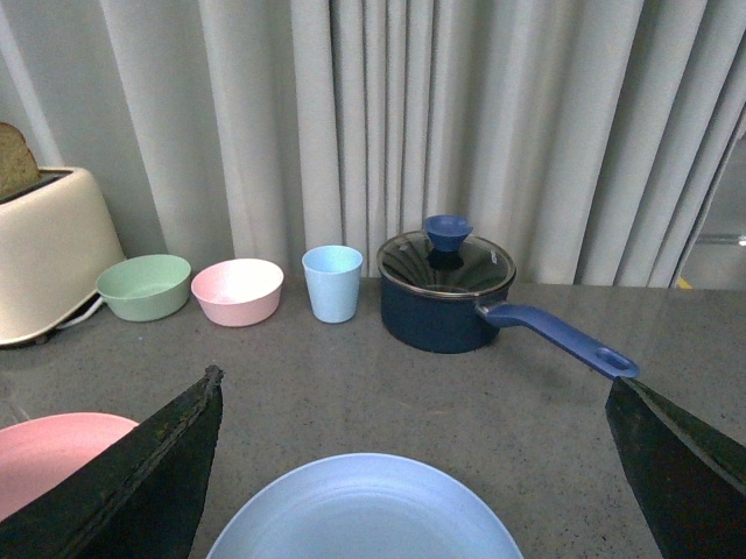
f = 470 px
Measured only along the gripper's pointing direction, how far away from the fingertips is the pink plate located at x=42, y=448?
a. 195 millimeters
b. 118 millimeters
a.
Would the long handle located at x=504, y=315 remain out ahead of the end effector after it moves 500 millimeters forward?
a. Yes
b. No
b.
how far is the long handle off the gripper centerline, left or right?
a. 124 millimeters to the right
b. 124 millimeters to the left
a.
The pink plate located at x=42, y=448: how far above or below the gripper axis, as the wrist camera sees it?
a. 251 millimeters down
b. 251 millimeters up
a.
Please say if the pink plate located at x=42, y=448 is on the left or right of the tool.
a. right
b. left
b.
